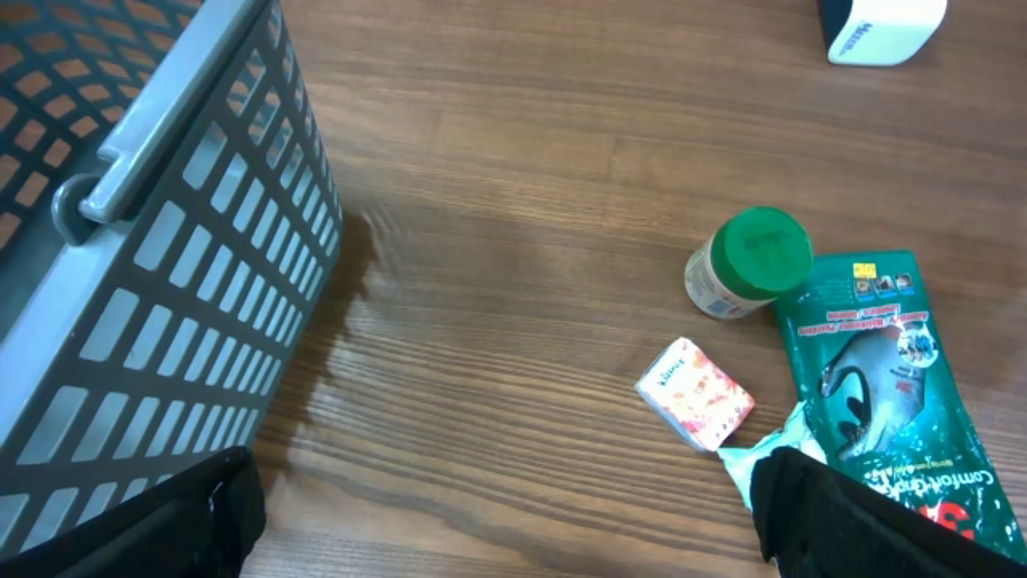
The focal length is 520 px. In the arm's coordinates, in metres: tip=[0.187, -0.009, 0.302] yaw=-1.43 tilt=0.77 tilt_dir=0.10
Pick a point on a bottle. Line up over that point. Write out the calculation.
Bottle: pixel (750, 264)
Spot straight below the gripper: (495, 463)
Offset right in the image: about 0.176 m
Offset up in the image: about 0.136 m
Image right, in the arm's axes = (cos(yaw), sin(yaw)) = (cos(-1.43), sin(-1.43)) = (0.140, -0.990)
Image up, in the arm's axes = (-sin(yaw), cos(yaw)) = (0.990, 0.140)
Move = offset right * image right + offset up * image up = 0.176 * (0.140, -0.990) + 0.136 * (0.990, 0.140) = (0.159, -0.155) m
Target = tip + move = (0.187, -0.009) + (0.159, -0.155) = (0.346, -0.164) m
Distance to move = sqrt(0.159^2 + (-0.155)^2) = 0.222 m
Lined up already (within 0.02 m)? 0.222 >= 0.02, so no
